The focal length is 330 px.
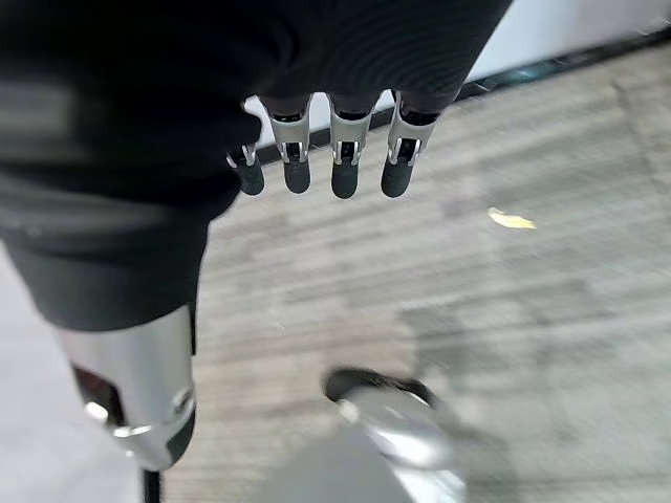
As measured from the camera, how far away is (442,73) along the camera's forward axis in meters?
0.085

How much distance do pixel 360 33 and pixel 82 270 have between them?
7.2 cm

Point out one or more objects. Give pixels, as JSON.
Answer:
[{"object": "small yellow scrap", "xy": [511, 219]}]

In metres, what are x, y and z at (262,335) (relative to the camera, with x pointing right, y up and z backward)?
(-0.128, -0.155, -0.743)

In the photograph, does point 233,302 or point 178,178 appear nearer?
point 178,178

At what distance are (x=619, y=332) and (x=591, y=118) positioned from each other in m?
0.380

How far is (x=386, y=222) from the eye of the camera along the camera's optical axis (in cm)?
69.6

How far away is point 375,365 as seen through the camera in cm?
64.2

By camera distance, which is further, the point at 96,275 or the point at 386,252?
the point at 386,252

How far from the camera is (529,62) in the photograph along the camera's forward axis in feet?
1.971

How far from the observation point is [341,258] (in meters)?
0.715

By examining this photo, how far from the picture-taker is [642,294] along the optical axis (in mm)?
518

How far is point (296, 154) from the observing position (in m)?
0.168

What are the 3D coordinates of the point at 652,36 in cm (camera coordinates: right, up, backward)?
(58.0, 40.1, -55.5)

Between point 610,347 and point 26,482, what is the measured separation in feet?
3.024

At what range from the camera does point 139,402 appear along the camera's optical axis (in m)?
0.078

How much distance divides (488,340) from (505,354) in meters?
0.035
